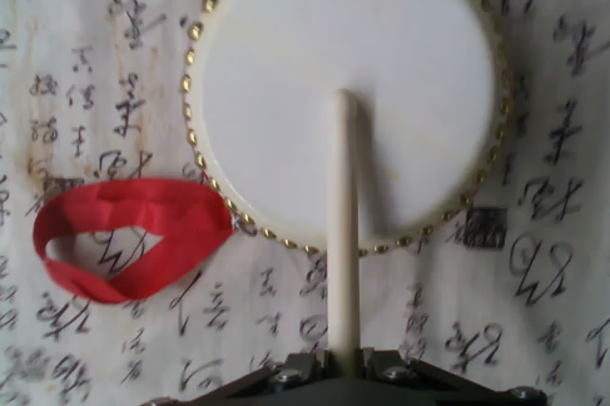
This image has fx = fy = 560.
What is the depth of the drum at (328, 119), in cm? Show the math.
Actual span ≈ 16.1 cm
Endpoints: (184, 119), (507, 119)
Apparent span = 507 − 184 = 323 px
Distance from the camera = focal length × actual span ÷ apparent span = 560 × 16.1 ÷ 323 = 27.9 cm
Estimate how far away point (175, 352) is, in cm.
42.3
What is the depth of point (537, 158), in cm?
38.7
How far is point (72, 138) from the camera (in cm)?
39.9
